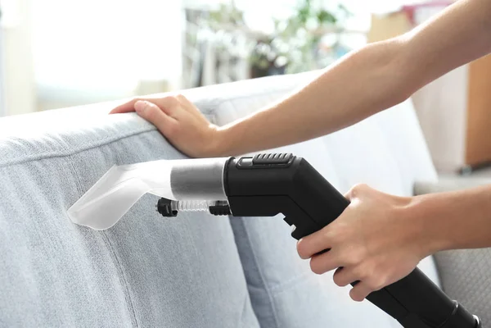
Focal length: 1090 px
estimated depth of the clear plastic nozzle seen at (143, 183) = 108.6 centimetres.
estimated depth of the spot at pixel (143, 277) = 112.1 centimetres.
estimated depth of the silver metal band on nozzle seen at (199, 179) = 105.3 centimetres.
